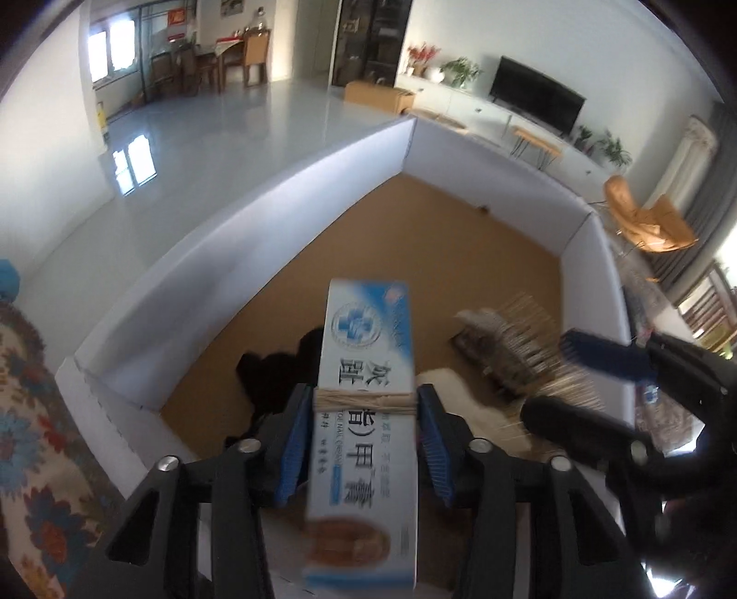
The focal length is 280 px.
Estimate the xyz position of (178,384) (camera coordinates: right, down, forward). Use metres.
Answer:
(-0.160, 0.059, 0.205)

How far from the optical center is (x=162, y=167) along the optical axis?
5.166 feet

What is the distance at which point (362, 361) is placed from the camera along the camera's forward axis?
0.12 m

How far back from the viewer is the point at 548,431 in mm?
86

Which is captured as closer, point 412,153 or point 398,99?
point 412,153

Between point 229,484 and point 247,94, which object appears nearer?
point 229,484

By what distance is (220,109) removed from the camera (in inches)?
90.59

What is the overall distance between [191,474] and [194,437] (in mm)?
150

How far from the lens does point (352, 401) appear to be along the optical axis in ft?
0.36

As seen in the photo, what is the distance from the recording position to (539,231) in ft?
1.26

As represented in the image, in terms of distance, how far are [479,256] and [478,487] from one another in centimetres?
33.1

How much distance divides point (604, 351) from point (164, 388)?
30.4cm

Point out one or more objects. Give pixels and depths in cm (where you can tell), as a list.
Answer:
- white-walled carton (258,240): 23.2 cm
- patterned rug (28,415)
- blue-and-white ointment box (364,350): 12.2 cm

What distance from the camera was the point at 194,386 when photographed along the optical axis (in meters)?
0.21

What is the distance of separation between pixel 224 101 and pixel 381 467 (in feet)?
13.13

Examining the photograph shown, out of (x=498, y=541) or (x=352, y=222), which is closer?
(x=498, y=541)

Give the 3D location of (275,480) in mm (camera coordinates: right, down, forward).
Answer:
(-24, 46, 67)

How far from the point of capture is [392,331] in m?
0.13
